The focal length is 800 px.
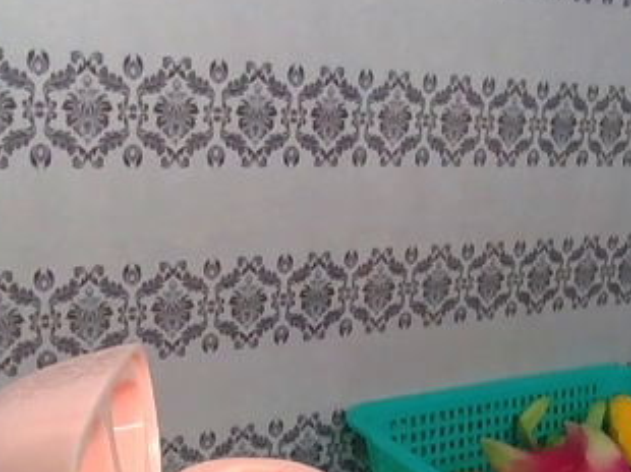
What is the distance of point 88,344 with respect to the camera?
529 millimetres

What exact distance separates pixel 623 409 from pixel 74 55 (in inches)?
22.34

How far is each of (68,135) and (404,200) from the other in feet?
0.890

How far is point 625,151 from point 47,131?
0.530 meters

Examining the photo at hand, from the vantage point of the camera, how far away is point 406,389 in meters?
0.688

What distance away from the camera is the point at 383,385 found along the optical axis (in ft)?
2.212

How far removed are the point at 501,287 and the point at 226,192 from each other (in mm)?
287

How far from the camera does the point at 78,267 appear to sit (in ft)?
1.697

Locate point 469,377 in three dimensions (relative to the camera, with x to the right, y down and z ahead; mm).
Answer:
(138, 128, 725)

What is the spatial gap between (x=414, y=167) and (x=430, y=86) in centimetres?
6.2

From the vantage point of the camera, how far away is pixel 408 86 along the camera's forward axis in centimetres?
63.2

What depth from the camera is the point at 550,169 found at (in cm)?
72.9

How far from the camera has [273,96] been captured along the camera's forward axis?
574 millimetres

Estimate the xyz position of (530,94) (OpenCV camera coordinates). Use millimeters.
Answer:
(176, -115, 699)

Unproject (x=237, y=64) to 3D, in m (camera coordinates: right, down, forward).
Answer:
(-0.054, -0.115, 0.556)

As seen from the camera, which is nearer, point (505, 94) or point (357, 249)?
point (357, 249)

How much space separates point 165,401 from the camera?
56.7 cm

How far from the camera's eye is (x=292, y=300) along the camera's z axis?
0.610 meters

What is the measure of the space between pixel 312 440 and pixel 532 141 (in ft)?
1.031

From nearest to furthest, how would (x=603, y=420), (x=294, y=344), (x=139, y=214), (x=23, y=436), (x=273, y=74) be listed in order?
1. (x=23, y=436)
2. (x=139, y=214)
3. (x=273, y=74)
4. (x=294, y=344)
5. (x=603, y=420)

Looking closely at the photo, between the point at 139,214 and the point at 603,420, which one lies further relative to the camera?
the point at 603,420

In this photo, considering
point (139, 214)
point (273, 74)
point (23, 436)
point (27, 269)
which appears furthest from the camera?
point (273, 74)

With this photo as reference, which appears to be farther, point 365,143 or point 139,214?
point 365,143
